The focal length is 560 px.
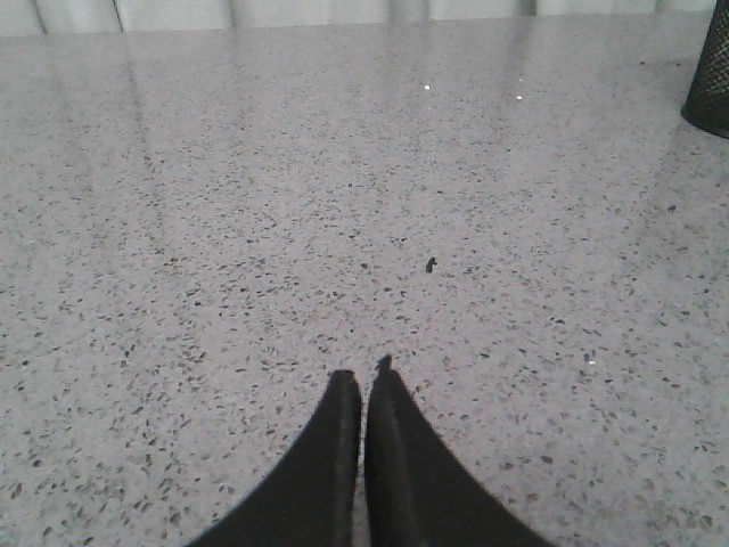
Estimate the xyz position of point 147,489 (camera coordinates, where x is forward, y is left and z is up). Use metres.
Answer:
(0.151, 0.058, -0.064)

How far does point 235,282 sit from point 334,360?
0.060m

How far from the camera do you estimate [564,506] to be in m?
0.146

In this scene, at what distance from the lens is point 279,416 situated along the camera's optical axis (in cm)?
17.0

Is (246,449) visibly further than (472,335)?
No

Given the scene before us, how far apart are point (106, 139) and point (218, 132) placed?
66 millimetres

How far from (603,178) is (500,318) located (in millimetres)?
130

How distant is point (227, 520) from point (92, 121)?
1.182 feet

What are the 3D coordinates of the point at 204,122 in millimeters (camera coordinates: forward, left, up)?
(364, 104, 83)

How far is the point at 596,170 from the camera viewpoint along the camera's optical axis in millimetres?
300

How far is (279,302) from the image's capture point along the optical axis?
0.213 m

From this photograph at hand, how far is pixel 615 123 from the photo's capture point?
1.148 feet

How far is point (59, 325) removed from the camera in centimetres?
20.5

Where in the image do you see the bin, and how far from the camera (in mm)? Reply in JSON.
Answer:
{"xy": [711, 81], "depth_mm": 333}

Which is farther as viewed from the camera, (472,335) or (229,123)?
(229,123)

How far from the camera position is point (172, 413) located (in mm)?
172

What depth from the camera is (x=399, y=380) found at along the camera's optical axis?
108mm

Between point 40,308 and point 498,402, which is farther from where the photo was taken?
point 40,308
